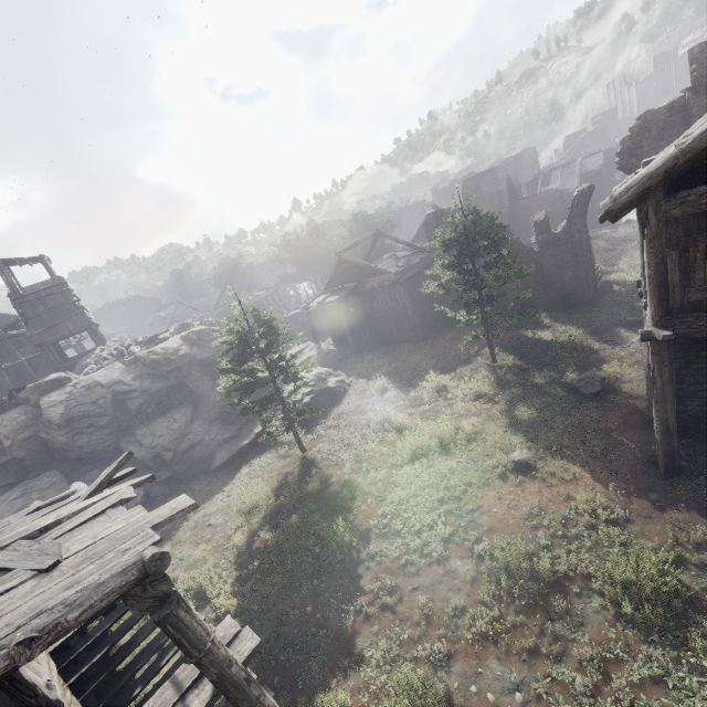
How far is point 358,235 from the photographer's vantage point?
45906 mm

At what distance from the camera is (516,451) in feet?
40.4

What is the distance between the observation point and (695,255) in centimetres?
745

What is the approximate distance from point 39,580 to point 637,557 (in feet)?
37.1

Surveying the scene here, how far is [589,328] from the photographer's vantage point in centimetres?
1927

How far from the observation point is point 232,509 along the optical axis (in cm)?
1466

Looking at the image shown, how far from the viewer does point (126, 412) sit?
1938cm

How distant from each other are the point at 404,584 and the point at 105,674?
22.4 ft

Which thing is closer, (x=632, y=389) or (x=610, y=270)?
(x=632, y=389)

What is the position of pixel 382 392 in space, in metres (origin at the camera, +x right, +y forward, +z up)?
(1.69, 20.42, -2.27)

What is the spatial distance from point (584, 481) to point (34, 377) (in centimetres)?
3807

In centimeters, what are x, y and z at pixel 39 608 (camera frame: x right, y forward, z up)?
(-376, 423, -304)

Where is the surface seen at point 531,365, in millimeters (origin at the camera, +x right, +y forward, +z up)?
(8958, 17750, -582)

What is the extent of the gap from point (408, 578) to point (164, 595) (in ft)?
21.4

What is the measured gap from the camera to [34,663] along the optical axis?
6.85m

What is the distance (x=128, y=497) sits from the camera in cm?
657

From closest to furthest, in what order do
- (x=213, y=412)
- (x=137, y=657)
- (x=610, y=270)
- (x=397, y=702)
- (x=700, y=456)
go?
(x=397, y=702), (x=137, y=657), (x=700, y=456), (x=213, y=412), (x=610, y=270)

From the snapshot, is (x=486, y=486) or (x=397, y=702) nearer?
(x=397, y=702)

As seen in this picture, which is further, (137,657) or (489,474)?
(489,474)

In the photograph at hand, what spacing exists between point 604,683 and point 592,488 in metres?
4.88

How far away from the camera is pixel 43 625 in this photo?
4.05 m

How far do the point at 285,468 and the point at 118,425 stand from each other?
10014 millimetres

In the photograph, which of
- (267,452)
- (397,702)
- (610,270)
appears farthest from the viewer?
(610,270)
